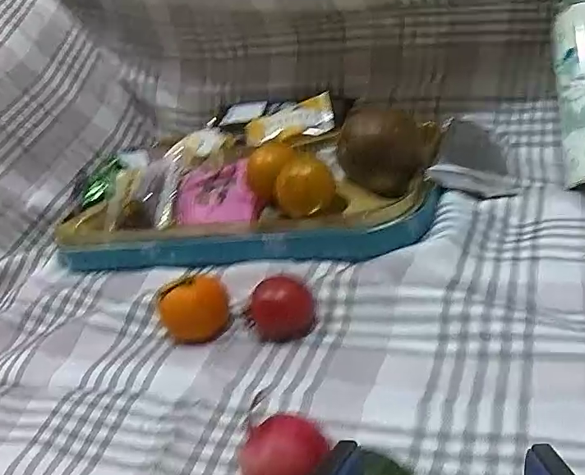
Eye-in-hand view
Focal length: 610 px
<question>Estimate the distance between the camera and the pink-red apple at 285,445.</question>
<answer>21.6cm</answer>
<question>By how much does the camera's distance to the spot at pixel 390,175 exceed its distance to the spot at pixel 107,439?</question>
<answer>12.2cm</answer>
<question>Give the depth of the spot at pixel 306,190 relative to the camera.</question>
<answer>37.8cm</answer>
<question>Which one's further back, the spot at pixel 516,133 or the spot at pixel 163,296?</question>
<answer>the spot at pixel 516,133</answer>
<question>How far away does the spot at pixel 48,377 sit from the point where this was shot?</question>
<answer>34.7cm</answer>
<question>Estimate, in the real 3D scene, the distance from the spot at pixel 163,296 to the pink-red apple at 285,445.</question>
<answer>15.5cm</answer>
<question>Say how far the spot at pixel 107,439 is from the spot at pixel 306,190.</question>
<answer>18.6cm</answer>
